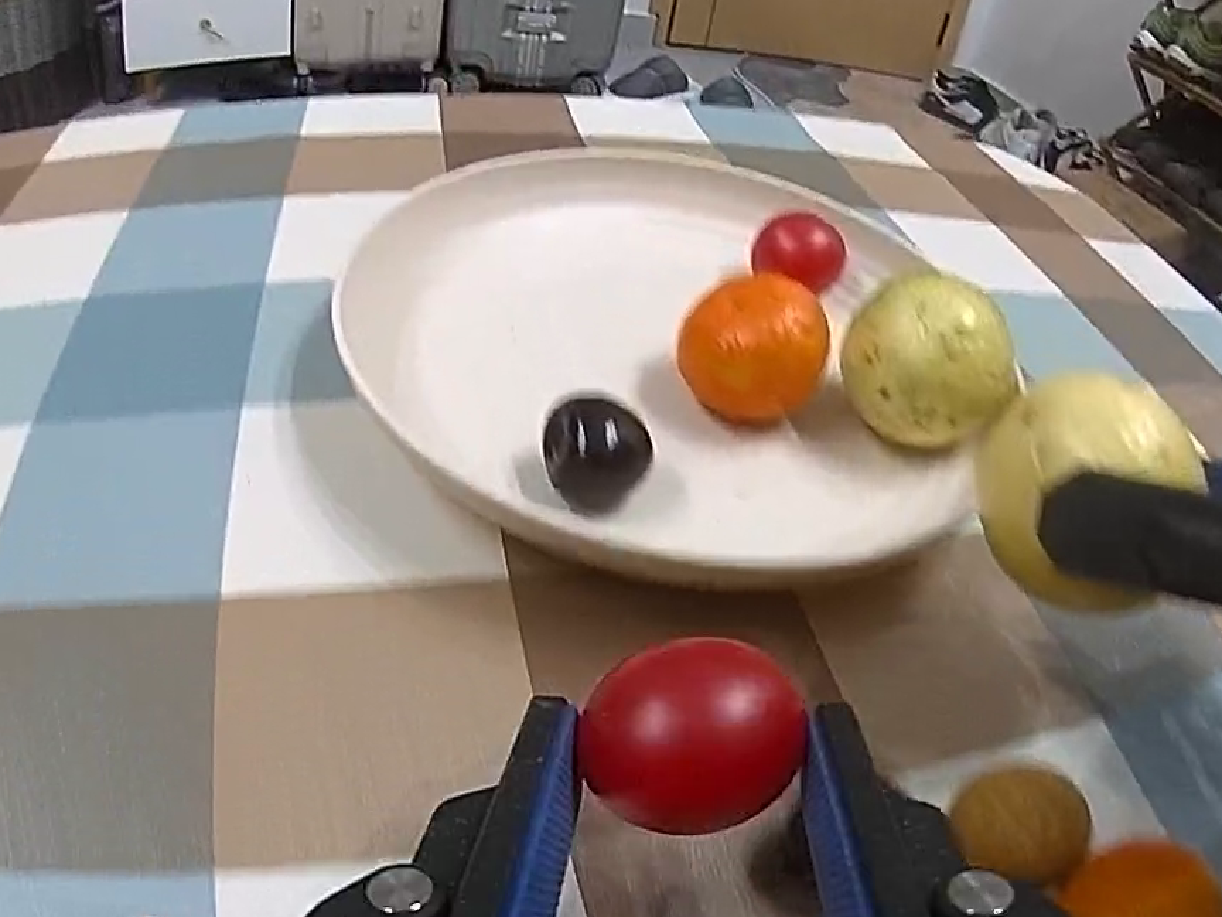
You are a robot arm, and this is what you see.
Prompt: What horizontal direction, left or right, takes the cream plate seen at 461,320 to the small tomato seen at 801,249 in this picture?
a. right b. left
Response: a. right

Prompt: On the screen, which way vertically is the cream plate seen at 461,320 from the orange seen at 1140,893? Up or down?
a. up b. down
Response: a. up

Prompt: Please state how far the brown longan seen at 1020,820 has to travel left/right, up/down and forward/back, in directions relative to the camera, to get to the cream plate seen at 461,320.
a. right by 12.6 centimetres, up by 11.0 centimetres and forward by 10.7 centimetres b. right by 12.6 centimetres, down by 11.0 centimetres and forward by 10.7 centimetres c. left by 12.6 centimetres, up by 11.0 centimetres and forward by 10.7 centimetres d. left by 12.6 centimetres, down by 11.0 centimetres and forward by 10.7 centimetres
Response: c. left by 12.6 centimetres, up by 11.0 centimetres and forward by 10.7 centimetres

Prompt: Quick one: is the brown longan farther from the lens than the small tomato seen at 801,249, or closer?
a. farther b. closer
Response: b. closer

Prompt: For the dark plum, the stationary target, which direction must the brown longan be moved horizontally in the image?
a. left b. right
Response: a. left

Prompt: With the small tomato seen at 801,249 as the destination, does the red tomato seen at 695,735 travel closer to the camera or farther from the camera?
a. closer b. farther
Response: b. farther

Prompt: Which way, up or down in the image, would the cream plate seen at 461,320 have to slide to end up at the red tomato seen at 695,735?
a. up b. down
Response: b. down

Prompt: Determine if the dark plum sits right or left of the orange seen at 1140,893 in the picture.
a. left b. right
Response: a. left

